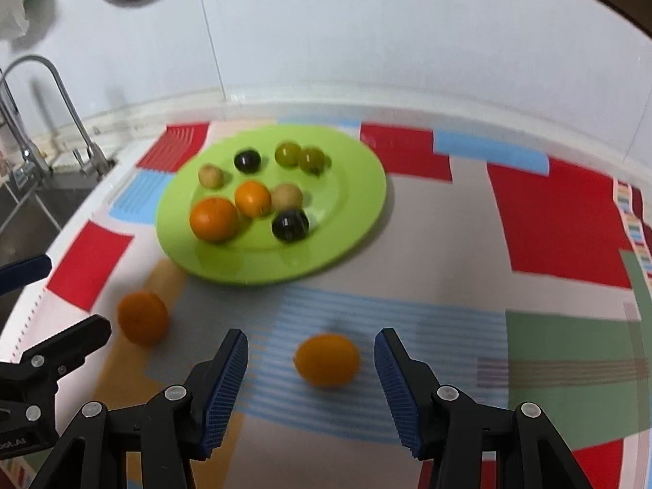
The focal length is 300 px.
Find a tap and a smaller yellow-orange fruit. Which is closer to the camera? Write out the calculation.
Tap: at (97, 160), depth ≈ 37.3 cm
Smaller yellow-orange fruit: at (326, 360), depth ≈ 15.6 cm
Comparison: 15.6 < 37.3
Answer: smaller yellow-orange fruit
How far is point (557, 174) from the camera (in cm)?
26.2
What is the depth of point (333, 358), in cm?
15.6
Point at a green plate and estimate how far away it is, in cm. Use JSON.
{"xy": [343, 202], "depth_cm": 25.5}
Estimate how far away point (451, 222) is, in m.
0.245
